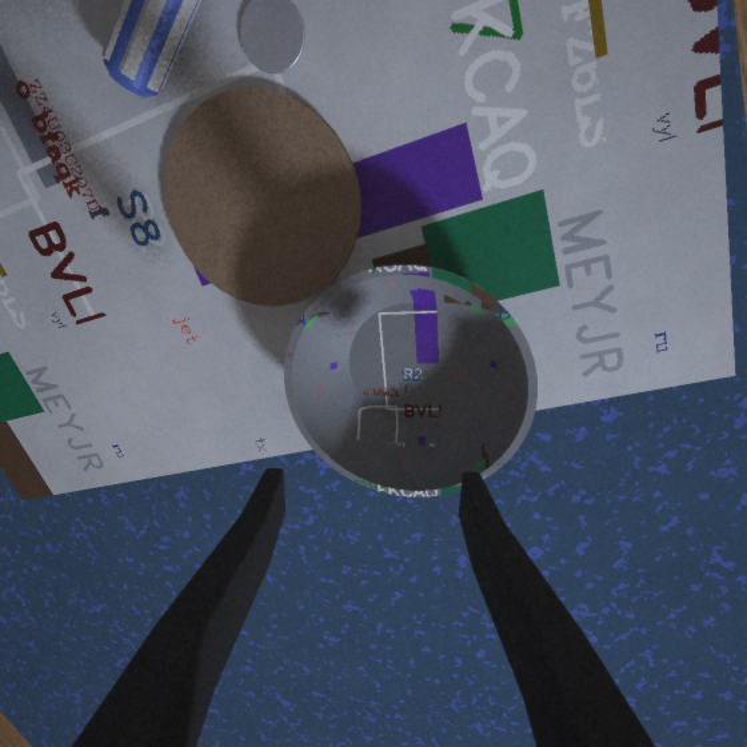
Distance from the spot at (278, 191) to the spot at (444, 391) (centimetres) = 11.1 cm
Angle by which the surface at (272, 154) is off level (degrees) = 0°
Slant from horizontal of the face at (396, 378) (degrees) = 0°
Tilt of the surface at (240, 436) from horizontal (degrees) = 0°
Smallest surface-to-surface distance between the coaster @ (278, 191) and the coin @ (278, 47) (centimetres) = 0.5 cm
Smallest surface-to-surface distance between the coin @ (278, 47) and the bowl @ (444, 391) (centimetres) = 8.1 cm
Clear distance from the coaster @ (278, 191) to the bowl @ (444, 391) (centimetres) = 1.4 cm
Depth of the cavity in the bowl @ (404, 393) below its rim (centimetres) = 2.7 cm
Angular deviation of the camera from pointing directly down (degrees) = 26°
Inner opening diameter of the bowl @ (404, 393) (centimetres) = 9.4 cm
